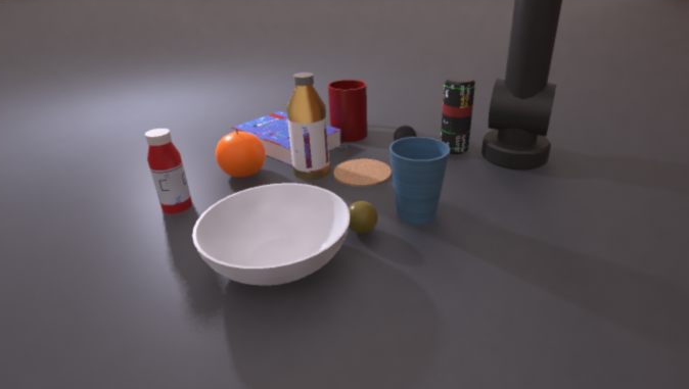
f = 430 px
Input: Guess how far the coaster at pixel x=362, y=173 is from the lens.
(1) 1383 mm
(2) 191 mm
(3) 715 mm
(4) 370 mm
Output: (3) 715 mm
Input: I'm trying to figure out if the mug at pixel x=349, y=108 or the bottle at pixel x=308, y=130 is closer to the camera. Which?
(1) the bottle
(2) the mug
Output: (1) the bottle
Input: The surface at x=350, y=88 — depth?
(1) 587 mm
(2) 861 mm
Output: (2) 861 mm
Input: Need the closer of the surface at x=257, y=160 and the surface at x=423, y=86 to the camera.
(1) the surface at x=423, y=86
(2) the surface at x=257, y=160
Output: (2) the surface at x=257, y=160
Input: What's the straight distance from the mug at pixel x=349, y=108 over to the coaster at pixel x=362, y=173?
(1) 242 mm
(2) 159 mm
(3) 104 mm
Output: (2) 159 mm
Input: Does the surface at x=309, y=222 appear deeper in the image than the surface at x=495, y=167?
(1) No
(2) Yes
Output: (1) No
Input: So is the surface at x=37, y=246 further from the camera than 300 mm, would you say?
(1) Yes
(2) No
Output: (1) Yes
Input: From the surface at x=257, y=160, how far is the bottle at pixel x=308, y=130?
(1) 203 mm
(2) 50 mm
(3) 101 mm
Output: (3) 101 mm
